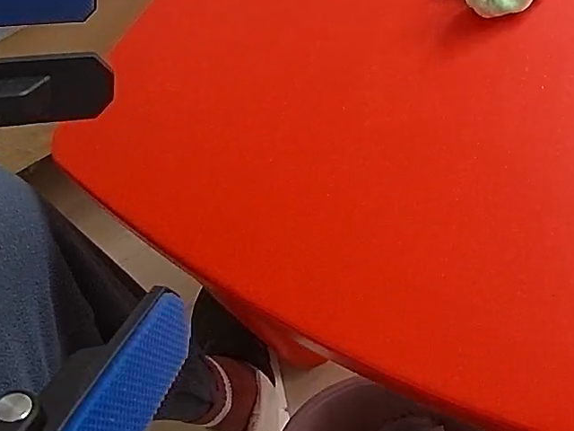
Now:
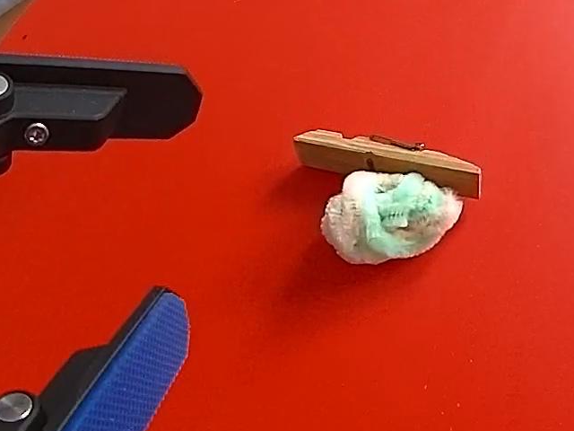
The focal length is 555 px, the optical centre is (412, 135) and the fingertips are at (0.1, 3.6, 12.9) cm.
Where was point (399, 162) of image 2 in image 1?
out of view
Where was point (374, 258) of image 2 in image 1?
[496, 11]
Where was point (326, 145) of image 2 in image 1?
out of view
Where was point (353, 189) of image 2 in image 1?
out of view
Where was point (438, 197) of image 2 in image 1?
out of view
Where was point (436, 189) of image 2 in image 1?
out of view
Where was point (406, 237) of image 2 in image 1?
out of view
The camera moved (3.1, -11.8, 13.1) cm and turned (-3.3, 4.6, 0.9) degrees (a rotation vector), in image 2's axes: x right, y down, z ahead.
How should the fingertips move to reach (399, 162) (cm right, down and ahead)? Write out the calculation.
Match in image 1: out of view, so can't triangulate
Depth: about 16.2 cm
Right of the camera = (x - centre x) * depth / focal length = (399 - 412) * 16.2 / 555 = -0.4 cm
Down from the camera = (y - centre y) * depth / focal length = (162 - 135) * 16.2 / 555 = 0.8 cm
Offset = (right, down, depth) - fingertips = (-0.4, 0.8, 16.2) - (0.1, 3.6, 12.9) = (-0.5, -2.8, 3.3) cm
Between the fingers? no
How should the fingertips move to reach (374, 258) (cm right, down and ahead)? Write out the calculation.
Match in image 1: (496, 11)
Lens distortion: small
With the camera's turn undone = (496, 11) rotated by (3.3, -4.6, -0.9) degrees = (450, -23)
Disparity in y = -23 - 258 = -281 px
Pixels from centre = -23 - 135 = -158 px
Depth = (focal length * move down - pixels from centre * move ahead) / disparity = (555 * (-11.8) - (-158) * 13.1) / (-281) = (-6549 - (-2069.8)) / (-281) = -4479.2 / (-281) = 15.9 cm
Right of the camera = (x - centre x) * depth / focal length = (374 - 412) * 15.9 / 555 = -1.1 cm
Down from the camera = (y - centre y) * depth / focal length = (258 - 135) * 15.9 / 555 = 3.5 cm
Offset = (right, down, depth) - fingertips = (-1.1, 3.5, 15.9) - (0.1, 3.6, 12.9) = (-1.2, -0.1, 3.0) cm
Between the fingers? no
